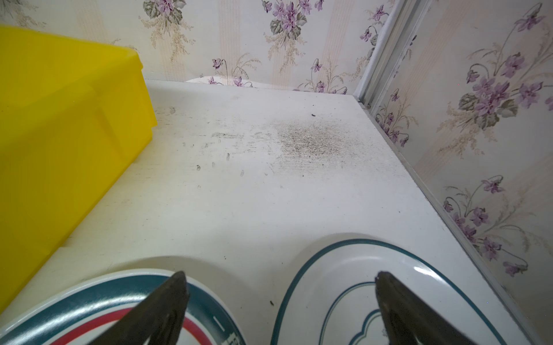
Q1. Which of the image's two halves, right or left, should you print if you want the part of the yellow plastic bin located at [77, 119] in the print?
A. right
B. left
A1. B

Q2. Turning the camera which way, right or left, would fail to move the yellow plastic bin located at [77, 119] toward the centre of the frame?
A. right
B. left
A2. A

